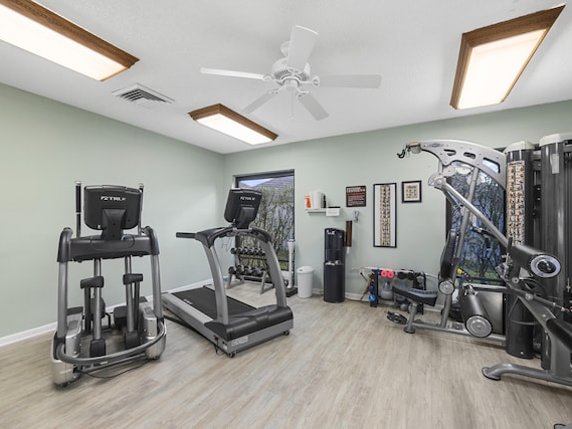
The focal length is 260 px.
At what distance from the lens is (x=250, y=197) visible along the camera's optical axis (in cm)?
279

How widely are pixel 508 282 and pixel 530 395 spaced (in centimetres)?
81

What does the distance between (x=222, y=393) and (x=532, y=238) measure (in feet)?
9.94

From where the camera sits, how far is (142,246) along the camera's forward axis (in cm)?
248

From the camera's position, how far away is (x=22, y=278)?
286 centimetres

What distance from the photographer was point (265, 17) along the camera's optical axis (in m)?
1.77

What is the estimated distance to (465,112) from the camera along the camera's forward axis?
338cm

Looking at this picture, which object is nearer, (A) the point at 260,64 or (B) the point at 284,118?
(A) the point at 260,64

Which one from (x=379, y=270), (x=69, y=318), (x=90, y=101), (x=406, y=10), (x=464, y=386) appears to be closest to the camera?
(x=406, y=10)

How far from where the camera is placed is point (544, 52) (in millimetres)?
2118

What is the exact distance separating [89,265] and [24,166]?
133cm

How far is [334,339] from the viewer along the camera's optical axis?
112 inches

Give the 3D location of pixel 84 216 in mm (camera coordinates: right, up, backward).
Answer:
(-1643, -17, -2144)

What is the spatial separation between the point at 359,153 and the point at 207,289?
332 centimetres

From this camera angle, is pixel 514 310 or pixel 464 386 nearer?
pixel 464 386

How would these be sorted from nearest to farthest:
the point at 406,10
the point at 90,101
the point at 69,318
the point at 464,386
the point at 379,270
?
the point at 406,10, the point at 464,386, the point at 69,318, the point at 90,101, the point at 379,270

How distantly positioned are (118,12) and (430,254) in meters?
4.21

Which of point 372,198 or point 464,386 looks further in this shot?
point 372,198

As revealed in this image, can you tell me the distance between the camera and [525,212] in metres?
2.40

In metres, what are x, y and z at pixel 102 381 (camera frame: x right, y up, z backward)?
(-1.48, -1.35, -2.11)

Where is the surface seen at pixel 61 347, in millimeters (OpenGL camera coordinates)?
(-1735, -1029, -2032)

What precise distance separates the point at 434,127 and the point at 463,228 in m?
1.68

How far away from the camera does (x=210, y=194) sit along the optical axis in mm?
5370
